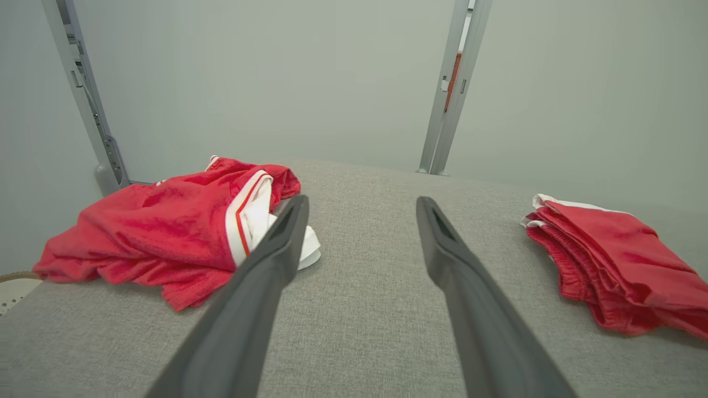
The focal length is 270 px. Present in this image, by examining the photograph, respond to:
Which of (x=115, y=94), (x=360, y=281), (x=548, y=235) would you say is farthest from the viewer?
(x=115, y=94)

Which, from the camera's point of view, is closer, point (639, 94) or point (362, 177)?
point (362, 177)

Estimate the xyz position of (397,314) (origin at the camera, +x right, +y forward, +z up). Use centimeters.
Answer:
(3.8, 22.8, -10.7)

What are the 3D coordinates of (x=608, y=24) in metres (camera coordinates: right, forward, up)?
(0.591, 0.588, 0.381)

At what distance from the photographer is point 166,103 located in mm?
791

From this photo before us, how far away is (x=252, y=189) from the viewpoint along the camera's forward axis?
276 millimetres

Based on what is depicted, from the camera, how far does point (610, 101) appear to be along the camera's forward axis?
0.664m

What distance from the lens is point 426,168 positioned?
813mm

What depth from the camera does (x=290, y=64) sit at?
712 mm

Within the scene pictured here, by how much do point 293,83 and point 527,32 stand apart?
1.933ft

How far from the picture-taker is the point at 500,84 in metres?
0.680

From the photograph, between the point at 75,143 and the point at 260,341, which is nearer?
the point at 260,341

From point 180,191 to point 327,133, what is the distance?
564 millimetres

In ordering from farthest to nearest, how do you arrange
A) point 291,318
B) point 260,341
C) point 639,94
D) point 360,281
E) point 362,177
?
point 639,94 > point 362,177 > point 360,281 > point 291,318 > point 260,341

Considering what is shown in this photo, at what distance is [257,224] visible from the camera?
0.233 meters

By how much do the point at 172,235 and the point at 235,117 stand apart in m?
0.649

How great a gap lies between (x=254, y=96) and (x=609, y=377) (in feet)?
2.769

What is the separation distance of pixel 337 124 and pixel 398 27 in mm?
289

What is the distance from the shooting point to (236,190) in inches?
10.93

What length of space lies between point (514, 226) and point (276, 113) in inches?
26.17

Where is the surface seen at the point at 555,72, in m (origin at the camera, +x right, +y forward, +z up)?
(0.502, 0.650, 0.290)

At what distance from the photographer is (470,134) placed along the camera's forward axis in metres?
0.750

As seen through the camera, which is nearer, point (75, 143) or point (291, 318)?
point (291, 318)
